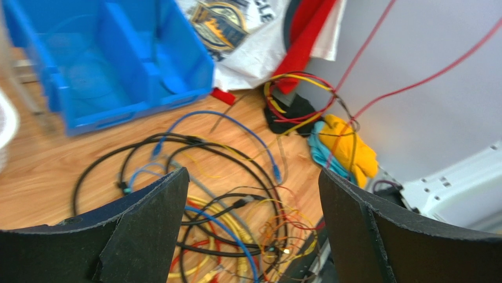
would 0.12 m of forward travel leave the gripper short of the smaller white basket located at (9, 117)
(a) Yes (b) No
=> a
Test item: indicate whether the smaller white basket located at (9, 117) is located left or right of the gripper.
(a) left (b) right
=> a
